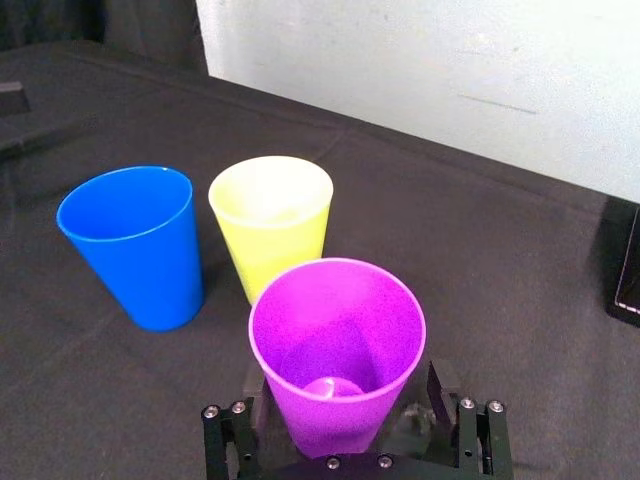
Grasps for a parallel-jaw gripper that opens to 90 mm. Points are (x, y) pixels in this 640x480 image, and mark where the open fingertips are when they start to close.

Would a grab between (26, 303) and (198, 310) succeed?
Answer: No

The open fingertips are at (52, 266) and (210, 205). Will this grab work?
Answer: Yes

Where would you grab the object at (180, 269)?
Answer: [[58, 271], [219, 218]]

